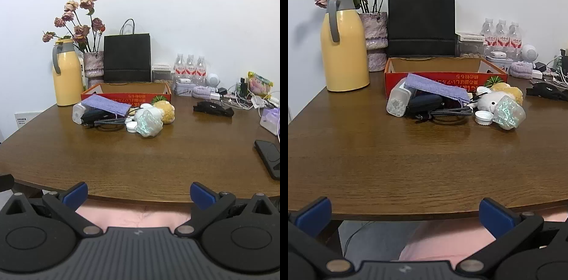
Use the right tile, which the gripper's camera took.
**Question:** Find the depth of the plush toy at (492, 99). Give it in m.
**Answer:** That's 0.477 m.

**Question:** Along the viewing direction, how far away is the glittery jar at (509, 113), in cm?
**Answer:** Roughly 41.9 cm from the viewpoint.

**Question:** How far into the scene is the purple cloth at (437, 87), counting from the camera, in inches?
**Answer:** Depth: 18.9 in.

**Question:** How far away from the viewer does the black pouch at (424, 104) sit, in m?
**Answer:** About 0.446 m from the camera.

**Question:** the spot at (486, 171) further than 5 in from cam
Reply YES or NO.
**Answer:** YES

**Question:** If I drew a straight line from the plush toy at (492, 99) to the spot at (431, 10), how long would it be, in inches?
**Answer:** It comes to 19.0 in.

